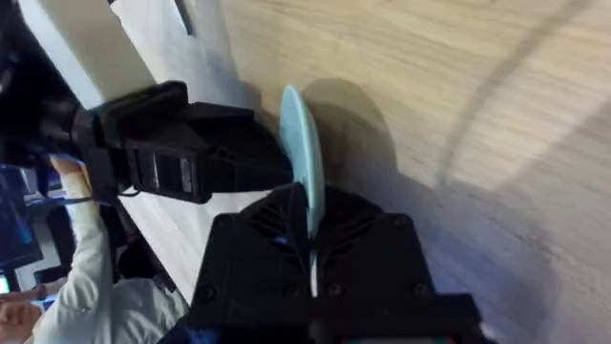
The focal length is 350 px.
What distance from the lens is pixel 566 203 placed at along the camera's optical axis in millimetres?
141

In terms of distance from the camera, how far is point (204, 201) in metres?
0.218

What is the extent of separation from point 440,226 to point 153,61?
0.374 metres

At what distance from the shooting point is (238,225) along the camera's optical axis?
15.3cm

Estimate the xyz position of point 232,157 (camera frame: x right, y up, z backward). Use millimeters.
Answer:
(-49, 6, -221)

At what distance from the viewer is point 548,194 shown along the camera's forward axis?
14.5 centimetres

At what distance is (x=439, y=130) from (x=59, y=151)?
0.264m

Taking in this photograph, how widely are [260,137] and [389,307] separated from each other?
6.93 inches

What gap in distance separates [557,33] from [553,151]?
0.148 ft

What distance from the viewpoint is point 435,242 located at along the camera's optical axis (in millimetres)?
190

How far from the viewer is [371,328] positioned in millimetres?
99

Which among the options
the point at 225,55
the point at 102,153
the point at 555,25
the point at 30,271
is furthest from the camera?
the point at 30,271

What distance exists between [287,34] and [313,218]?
0.443 feet

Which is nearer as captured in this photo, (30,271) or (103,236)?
(103,236)

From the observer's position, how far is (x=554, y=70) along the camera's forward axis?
13.3 centimetres

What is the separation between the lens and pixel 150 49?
410 millimetres

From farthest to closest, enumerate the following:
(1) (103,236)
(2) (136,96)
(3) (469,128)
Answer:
(1) (103,236)
(2) (136,96)
(3) (469,128)

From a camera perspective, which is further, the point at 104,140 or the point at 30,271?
the point at 30,271

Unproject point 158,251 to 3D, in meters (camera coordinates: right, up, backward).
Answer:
(-0.256, -0.144, -0.590)

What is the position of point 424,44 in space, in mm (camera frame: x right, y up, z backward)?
(55, 59, -168)

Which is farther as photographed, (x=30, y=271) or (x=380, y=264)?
(x=30, y=271)

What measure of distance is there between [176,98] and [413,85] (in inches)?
6.82

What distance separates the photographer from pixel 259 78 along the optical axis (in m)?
0.270
